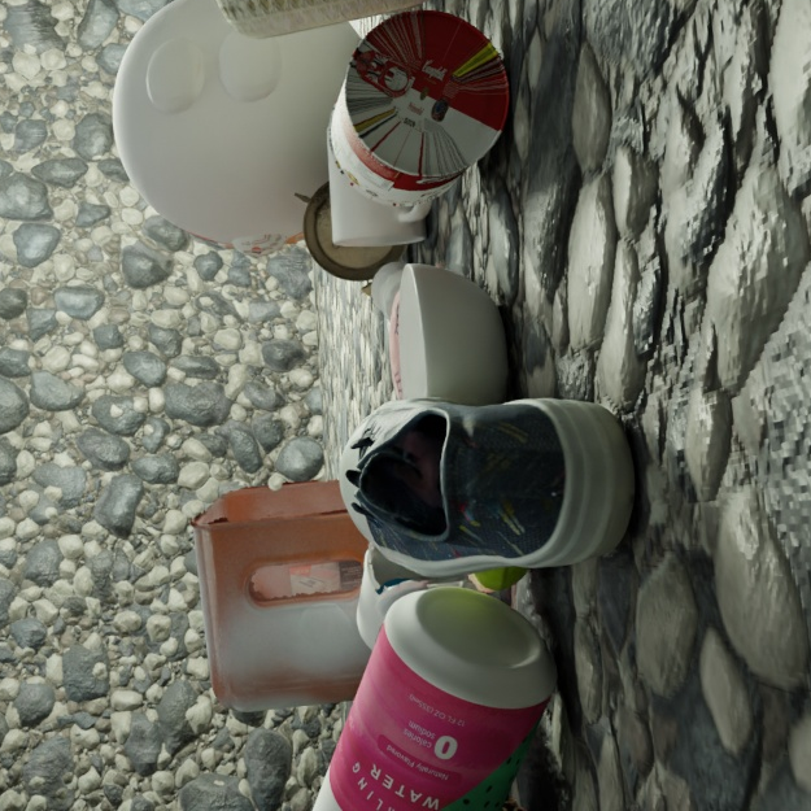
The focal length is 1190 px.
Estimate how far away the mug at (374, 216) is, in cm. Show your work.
Edge pixels: (328, 129), (423, 239)
Actual span ≈ 11.2 cm
Span in pixels = √((423 - 328)² + (239 - 129)²) = 145 px
Distance = focal length × actual span / span in pixels = 1190 × 11.2 / 145 = 91.9 cm
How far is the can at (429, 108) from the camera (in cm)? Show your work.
Edge pixels: (418, 10), (418, 206)
Actual span ≈ 10.9 cm
Span in pixels = 206 - 10 = 196 px
Distance = focal length × actual span / span in pixels = 1190 × 10.9 / 196 = 66.2 cm
